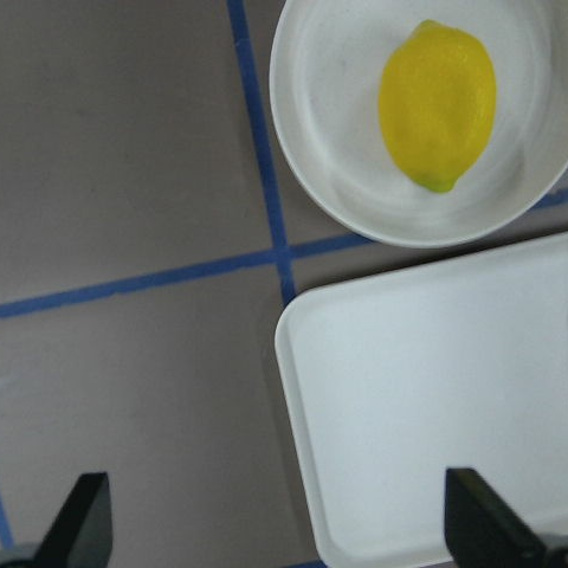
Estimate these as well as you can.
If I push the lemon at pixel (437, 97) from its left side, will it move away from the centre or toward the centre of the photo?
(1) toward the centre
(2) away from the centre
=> 2
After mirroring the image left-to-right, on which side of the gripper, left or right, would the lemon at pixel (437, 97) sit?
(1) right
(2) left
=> 2
